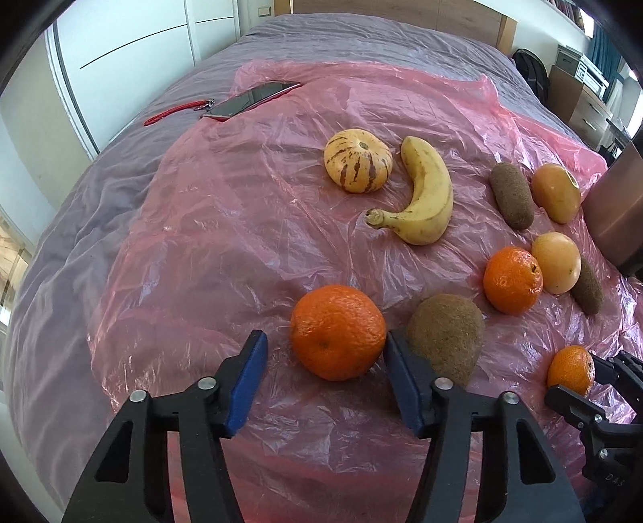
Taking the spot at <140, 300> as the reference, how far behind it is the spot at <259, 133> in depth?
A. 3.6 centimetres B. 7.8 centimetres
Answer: B
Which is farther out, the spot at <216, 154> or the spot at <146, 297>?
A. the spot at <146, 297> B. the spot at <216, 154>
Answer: B
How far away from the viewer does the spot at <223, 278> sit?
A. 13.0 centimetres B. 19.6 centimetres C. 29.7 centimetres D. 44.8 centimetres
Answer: A
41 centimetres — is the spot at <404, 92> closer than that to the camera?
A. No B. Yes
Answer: B
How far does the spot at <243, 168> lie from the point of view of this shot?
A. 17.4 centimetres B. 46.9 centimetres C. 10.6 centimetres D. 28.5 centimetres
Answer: A
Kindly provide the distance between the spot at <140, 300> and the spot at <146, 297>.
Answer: 0.5 centimetres
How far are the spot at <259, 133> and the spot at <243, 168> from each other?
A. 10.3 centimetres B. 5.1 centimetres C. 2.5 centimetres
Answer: B
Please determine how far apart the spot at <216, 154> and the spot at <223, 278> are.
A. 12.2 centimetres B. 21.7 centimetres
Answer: A
